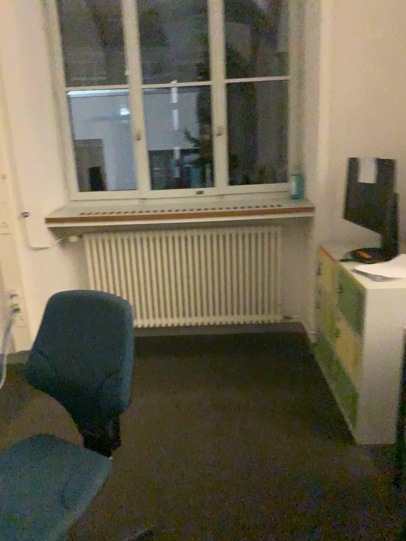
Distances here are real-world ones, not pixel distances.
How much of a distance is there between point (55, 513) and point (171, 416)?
1.33 meters

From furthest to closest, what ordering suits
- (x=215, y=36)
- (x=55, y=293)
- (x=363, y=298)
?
(x=215, y=36)
(x=363, y=298)
(x=55, y=293)

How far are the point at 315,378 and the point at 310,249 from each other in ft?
2.77

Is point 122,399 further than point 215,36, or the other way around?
point 215,36

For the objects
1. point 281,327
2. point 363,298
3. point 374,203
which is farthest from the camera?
point 281,327

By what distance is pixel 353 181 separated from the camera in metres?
2.62

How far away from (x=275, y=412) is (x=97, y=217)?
5.60 ft

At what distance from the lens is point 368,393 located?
2164 mm

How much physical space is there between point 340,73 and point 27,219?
218 cm

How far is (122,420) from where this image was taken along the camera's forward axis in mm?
2484

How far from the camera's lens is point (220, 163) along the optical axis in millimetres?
3240

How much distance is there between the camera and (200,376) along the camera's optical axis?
114 inches

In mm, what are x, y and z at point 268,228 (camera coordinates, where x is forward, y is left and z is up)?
(3248, -480, 262)

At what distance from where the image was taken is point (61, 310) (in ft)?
5.04

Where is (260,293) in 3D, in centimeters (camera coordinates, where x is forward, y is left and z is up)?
(337, -43, -22)

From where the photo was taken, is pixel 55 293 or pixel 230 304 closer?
pixel 55 293

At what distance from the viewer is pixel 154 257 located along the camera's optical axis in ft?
10.8

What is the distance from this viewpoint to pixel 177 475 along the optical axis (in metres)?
2.04

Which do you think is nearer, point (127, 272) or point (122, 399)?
point (122, 399)

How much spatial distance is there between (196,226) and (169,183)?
40 cm

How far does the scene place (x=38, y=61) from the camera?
3.03m

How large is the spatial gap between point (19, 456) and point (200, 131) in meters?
2.48

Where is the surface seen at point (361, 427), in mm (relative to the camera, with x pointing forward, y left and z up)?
(2232, -792, -806)
